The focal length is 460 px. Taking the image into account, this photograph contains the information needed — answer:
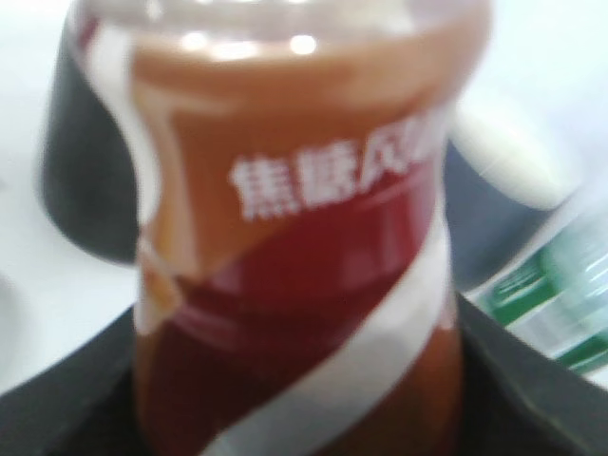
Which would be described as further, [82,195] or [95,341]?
[82,195]

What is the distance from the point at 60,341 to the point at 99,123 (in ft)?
0.233

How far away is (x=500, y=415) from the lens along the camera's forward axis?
70 mm

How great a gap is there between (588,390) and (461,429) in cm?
2.4

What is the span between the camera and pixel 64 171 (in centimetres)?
15.8

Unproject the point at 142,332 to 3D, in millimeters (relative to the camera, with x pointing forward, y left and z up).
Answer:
(89, 31, -23)

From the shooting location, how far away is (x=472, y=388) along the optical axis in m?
0.081

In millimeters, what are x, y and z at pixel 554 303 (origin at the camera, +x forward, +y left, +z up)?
(184, -97, -36)

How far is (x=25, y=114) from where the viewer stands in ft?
0.753

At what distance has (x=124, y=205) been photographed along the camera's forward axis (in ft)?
0.526

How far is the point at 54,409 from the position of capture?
0.066 metres

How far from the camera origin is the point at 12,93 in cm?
24.0

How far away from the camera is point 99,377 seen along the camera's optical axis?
0.075 meters

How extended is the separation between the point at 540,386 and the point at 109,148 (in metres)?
0.134

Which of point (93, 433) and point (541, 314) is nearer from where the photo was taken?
point (93, 433)

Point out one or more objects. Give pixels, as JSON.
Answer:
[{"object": "bottle", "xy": [295, 238]}]

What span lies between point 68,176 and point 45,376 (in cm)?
9.8
